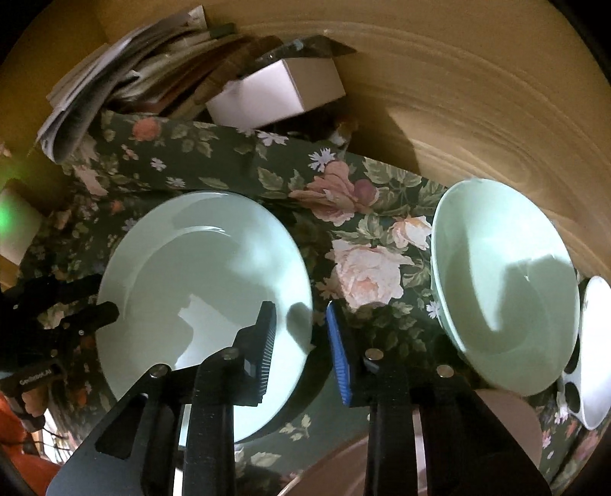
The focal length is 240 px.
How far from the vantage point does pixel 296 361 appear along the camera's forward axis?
108mm

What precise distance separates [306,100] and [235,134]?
42 millimetres

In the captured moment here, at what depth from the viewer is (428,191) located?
13.8 cm

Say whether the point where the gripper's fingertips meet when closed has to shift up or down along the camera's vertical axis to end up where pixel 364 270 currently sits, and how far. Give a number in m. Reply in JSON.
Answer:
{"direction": "up", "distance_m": 0.024}

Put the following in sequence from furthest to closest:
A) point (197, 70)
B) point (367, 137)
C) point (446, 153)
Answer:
point (367, 137) → point (446, 153) → point (197, 70)

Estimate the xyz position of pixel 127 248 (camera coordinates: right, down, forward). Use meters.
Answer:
(-0.143, -0.003, 0.160)

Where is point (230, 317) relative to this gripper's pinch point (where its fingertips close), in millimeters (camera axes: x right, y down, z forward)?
(-43, 4, 8)

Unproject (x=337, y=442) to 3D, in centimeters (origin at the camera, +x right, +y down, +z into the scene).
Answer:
(2.3, 11.1, 10.3)

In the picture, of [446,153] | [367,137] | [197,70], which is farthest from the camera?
[367,137]

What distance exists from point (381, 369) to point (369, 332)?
6.8cm

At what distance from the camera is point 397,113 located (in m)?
0.143

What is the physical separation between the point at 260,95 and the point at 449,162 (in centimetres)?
14.9

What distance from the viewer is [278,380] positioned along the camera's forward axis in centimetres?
10.8

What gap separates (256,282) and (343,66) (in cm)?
16.4

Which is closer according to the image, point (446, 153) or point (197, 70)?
point (197, 70)

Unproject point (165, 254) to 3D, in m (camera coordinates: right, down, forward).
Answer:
(-0.105, 0.002, 0.165)

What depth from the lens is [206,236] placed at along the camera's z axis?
16.4cm

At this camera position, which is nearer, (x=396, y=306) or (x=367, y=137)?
(x=396, y=306)

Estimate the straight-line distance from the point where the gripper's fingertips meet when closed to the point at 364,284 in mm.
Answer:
46

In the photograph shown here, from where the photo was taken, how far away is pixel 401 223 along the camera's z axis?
164 millimetres

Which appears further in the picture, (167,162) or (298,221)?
(298,221)

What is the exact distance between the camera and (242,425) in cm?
10.0

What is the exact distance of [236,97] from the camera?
0.109 metres

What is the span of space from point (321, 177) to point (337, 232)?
0.046 meters

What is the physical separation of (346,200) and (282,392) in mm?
117

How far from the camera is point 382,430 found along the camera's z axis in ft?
0.140

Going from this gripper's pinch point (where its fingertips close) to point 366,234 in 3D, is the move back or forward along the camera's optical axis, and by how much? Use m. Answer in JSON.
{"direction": "forward", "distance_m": 0.032}
